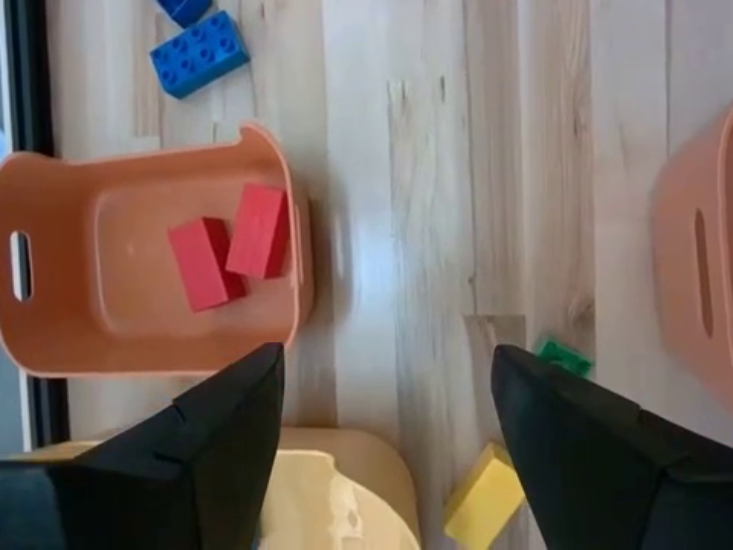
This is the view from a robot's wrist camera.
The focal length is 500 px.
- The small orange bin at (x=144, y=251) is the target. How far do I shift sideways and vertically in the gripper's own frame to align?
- 17 centimeters left, then 5 centimeters down
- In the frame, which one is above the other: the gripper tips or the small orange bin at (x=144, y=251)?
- the small orange bin at (x=144, y=251)
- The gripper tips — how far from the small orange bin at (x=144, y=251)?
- 32 centimeters
